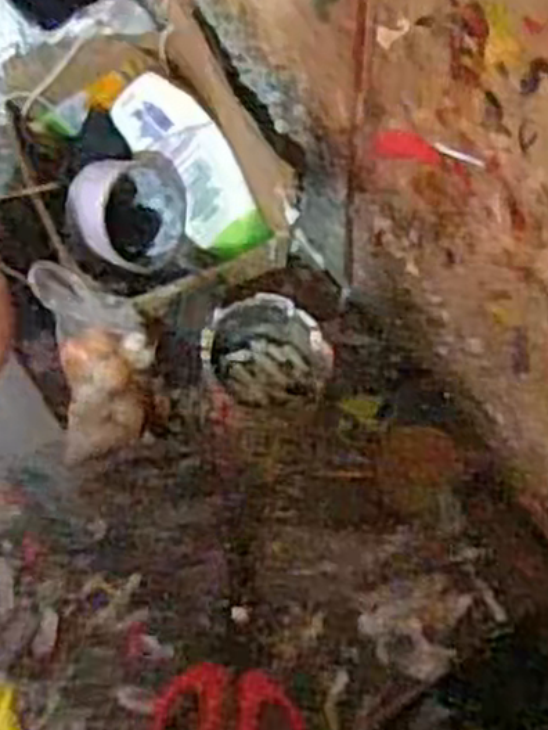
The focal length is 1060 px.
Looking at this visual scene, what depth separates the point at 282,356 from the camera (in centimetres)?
76.3

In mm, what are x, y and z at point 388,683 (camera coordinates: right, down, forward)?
(70, 196, 725)

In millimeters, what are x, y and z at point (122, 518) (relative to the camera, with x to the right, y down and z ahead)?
(-104, 102, 750)

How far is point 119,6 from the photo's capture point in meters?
0.871

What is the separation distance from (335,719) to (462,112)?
39.0 centimetres

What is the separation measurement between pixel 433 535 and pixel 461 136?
0.290m

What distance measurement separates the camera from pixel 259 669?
0.712 metres

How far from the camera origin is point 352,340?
82.9 centimetres

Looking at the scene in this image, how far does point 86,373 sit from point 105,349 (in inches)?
0.88

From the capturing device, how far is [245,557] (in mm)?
749

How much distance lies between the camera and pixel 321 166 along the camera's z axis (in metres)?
0.757

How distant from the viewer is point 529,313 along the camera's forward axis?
0.620 m

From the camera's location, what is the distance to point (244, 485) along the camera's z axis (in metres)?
0.759

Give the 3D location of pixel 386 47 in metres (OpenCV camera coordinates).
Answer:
(0.064, -0.178, 0.586)

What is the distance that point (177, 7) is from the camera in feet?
2.608

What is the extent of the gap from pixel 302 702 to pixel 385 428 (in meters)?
0.182

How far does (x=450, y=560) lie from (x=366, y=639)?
2.97 inches

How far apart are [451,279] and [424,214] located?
0.150ft
